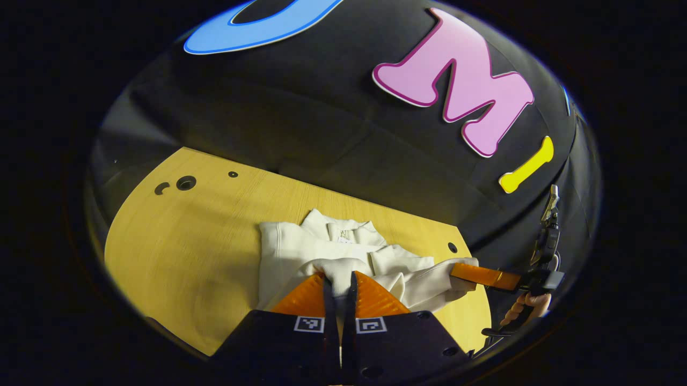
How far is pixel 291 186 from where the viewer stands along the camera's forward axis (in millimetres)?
414

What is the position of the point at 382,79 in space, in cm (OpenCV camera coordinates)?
(5.8, -19.7, 19.2)

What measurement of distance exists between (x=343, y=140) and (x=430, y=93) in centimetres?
18.5

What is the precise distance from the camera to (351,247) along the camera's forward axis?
12.48 inches

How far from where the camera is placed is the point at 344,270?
127 mm

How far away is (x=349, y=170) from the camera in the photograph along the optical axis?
1.213ft

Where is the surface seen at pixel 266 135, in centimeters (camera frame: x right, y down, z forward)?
(-14.8, -13.5, 29.0)

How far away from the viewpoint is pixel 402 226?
1.533 ft

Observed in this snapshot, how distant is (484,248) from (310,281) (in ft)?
2.99

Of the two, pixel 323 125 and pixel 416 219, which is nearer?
pixel 323 125

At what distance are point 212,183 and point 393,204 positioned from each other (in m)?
0.48

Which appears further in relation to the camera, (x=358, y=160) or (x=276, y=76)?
(x=358, y=160)

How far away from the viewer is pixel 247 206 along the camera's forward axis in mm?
314

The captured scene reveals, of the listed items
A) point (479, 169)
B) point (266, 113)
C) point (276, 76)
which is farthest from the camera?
point (479, 169)

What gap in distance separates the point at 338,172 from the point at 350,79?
0.23m

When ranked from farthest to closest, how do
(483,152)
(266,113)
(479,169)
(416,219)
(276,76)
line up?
(416,219)
(479,169)
(483,152)
(266,113)
(276,76)

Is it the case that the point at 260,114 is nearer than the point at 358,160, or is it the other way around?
the point at 260,114

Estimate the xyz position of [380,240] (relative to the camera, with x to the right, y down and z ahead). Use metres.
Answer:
(0.086, 0.115, 0.375)

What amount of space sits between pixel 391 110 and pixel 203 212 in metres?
0.40

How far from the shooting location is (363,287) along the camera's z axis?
0.353 ft

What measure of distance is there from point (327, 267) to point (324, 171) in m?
0.28

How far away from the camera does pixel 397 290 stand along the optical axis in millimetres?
161

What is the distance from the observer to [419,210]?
0.50 meters
